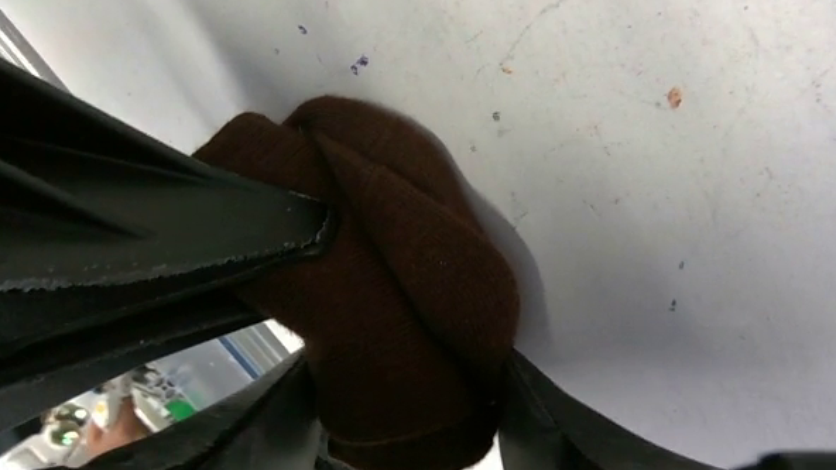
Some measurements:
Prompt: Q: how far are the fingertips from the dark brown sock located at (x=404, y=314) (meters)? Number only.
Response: 0.038

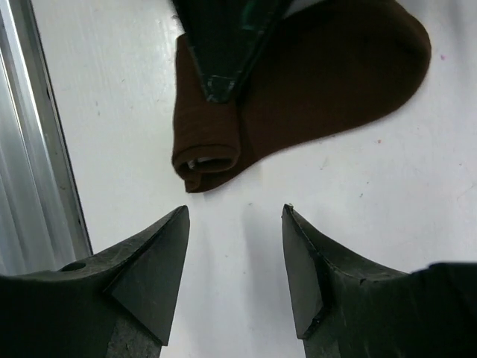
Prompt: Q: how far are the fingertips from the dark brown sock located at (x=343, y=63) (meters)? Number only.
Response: 0.130

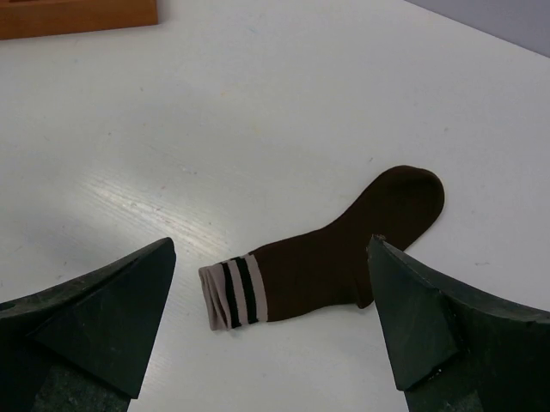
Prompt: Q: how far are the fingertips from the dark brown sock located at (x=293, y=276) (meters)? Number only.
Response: 0.226

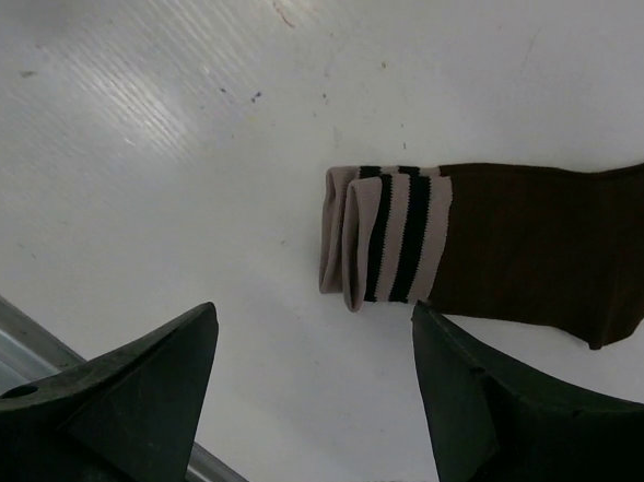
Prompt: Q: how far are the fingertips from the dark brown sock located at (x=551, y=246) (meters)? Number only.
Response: 0.150

